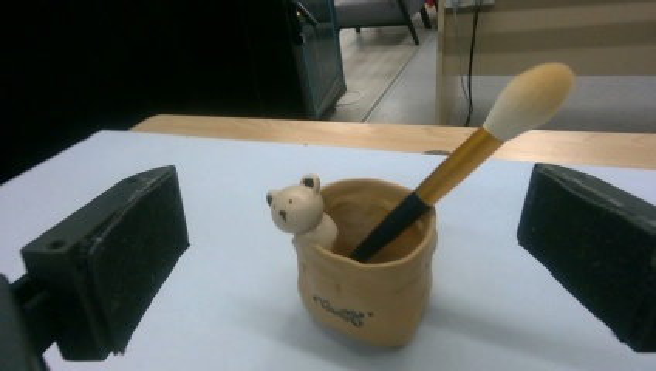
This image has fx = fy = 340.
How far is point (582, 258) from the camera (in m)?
0.069
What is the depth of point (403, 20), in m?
3.072
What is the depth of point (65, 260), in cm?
5.4
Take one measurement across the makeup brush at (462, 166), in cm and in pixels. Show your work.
Physical size ≈ 12.9 cm
Edge pixels: (376, 253), (565, 65)
Apparent size = sqrt((565 - 376)^2 + (253 - 65)^2) = 267 px
